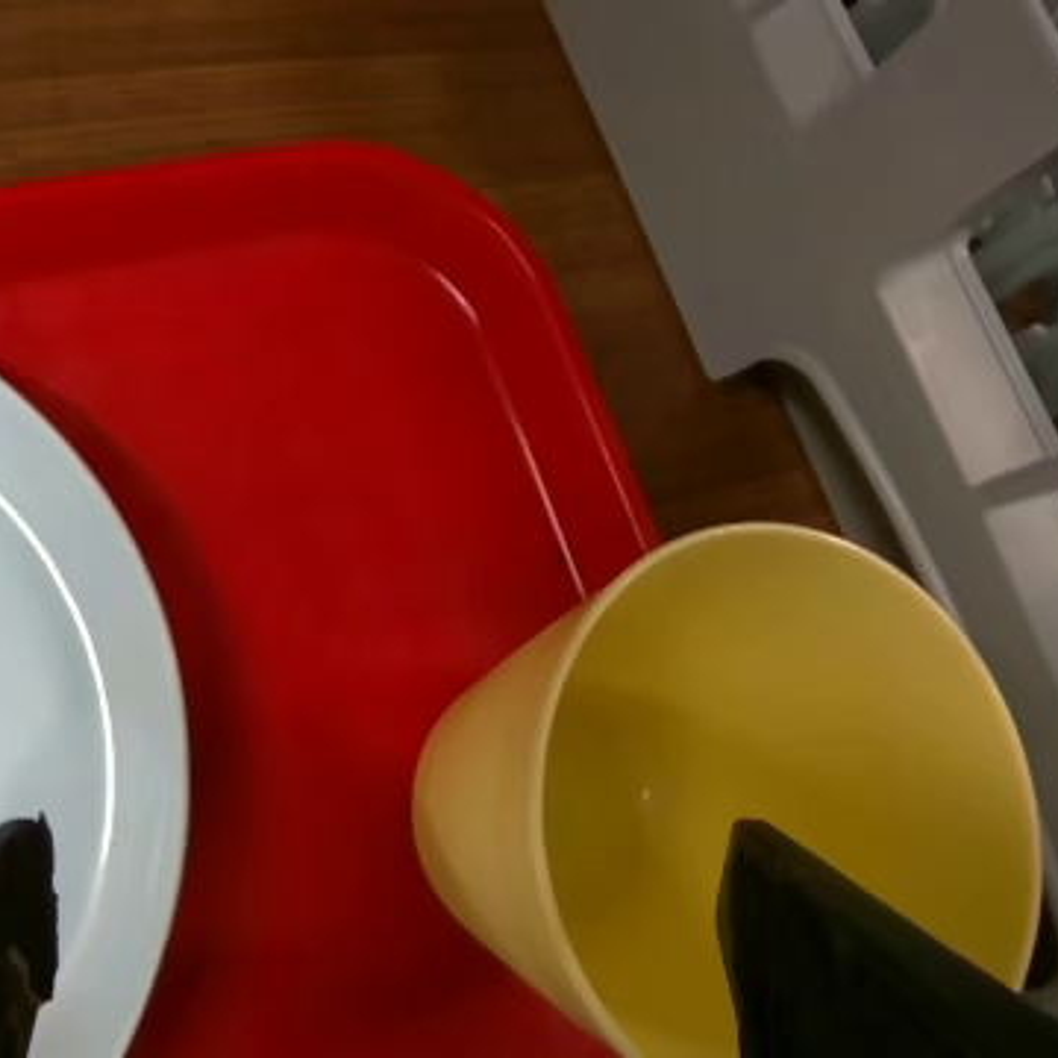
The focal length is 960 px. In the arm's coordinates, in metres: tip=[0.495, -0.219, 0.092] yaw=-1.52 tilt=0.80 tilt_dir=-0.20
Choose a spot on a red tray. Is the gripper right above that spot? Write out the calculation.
Red tray: at (271, 321)
Spot straight below the gripper: (266, 855)
Error right in the picture ≈ -0.005 m
Error up in the picture ≈ 0.111 m
Picture right, in the arm's axes = (cos(yaw), sin(yaw)) = (cos(-1.52), sin(-1.52)) = (0.051, -0.999)
Picture up, in the arm's axes = (-sin(yaw), cos(yaw)) = (0.999, 0.051)
Move = error right × picture right + error up × picture up = -0.005 × (0.051, -0.999) + 0.111 × (0.999, 0.051) = (0.111, 0.011) m
Target = tip + move = (0.495, -0.219) + (0.111, 0.011) = (0.606, -0.208) m
Distance to move = √(0.111² + 0.011²) = 0.112 m
Lined up (within 0.02 m)? 0.112 ≥ 0.02, so no
